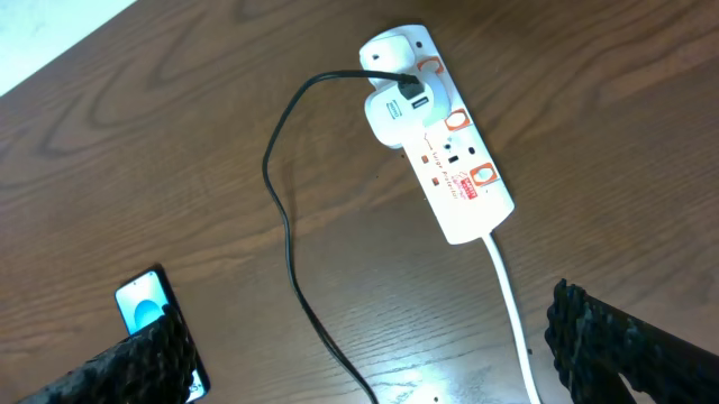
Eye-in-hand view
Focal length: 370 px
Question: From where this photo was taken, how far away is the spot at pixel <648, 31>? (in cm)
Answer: ~30.6cm

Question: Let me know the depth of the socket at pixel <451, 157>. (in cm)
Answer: ~32.1cm

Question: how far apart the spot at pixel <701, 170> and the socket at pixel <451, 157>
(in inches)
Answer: ~7.9in

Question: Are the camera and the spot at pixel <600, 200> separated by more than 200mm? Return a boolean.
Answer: true

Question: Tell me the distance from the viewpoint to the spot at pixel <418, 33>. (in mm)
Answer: ~333mm

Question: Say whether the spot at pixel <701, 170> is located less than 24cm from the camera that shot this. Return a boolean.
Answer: false

